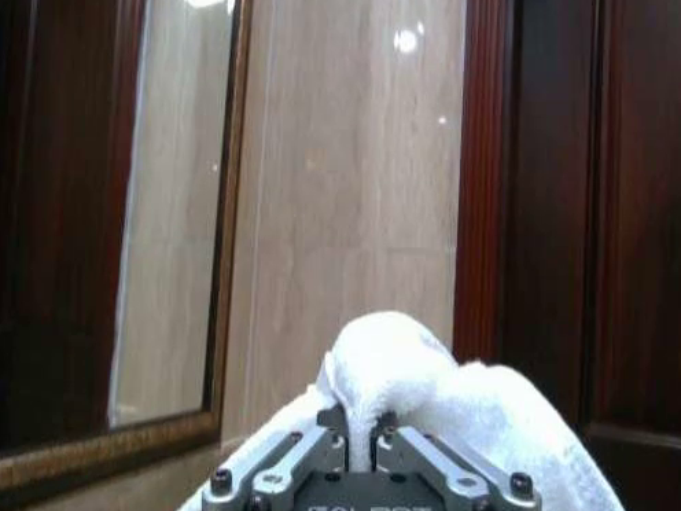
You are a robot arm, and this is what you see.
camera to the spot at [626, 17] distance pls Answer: about 742 millimeters
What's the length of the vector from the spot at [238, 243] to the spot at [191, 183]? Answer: about 204 millimeters
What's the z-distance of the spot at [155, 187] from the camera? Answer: about 998 millimeters
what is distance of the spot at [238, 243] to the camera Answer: about 838 millimeters
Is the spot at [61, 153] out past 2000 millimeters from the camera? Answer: no
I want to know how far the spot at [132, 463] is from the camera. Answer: about 576 millimeters
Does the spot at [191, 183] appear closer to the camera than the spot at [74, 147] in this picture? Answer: yes
